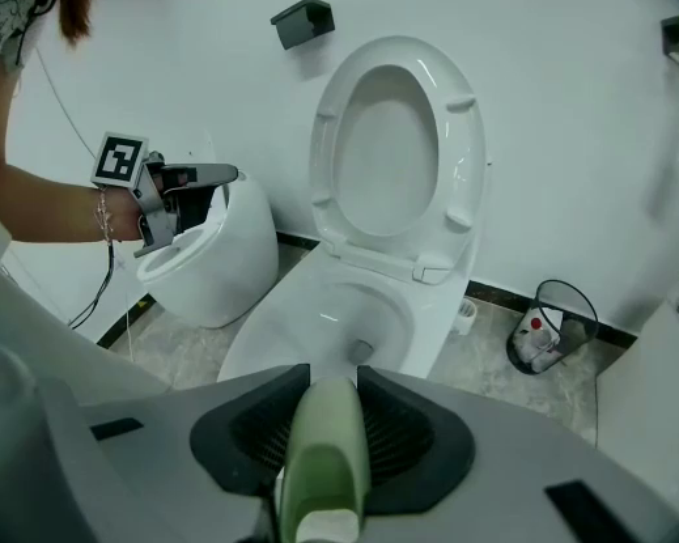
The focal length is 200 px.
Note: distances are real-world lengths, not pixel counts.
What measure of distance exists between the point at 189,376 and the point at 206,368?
98mm

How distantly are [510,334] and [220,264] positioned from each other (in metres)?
1.16

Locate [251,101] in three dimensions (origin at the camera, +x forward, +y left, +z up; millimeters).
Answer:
(704, 404, 796)

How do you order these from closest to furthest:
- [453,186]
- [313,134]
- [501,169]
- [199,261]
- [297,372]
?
[297,372] → [453,186] → [313,134] → [501,169] → [199,261]

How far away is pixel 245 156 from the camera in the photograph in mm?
947

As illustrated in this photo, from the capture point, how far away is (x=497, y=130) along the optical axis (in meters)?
0.40

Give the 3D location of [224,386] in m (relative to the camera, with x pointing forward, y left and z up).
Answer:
(0.073, 0.051, -0.051)

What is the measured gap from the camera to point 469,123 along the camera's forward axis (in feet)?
0.74

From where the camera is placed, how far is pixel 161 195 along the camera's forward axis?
7.70 inches

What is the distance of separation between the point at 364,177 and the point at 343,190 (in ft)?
0.18

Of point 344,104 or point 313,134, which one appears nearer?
point 344,104

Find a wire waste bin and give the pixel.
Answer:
(551, 325)

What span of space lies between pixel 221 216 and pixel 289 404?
80.0cm

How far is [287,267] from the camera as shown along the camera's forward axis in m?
1.14

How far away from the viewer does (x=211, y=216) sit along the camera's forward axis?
30.65 inches

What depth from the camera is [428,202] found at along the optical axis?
13.73 inches

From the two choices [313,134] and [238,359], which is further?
[313,134]

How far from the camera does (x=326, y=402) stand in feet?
0.29
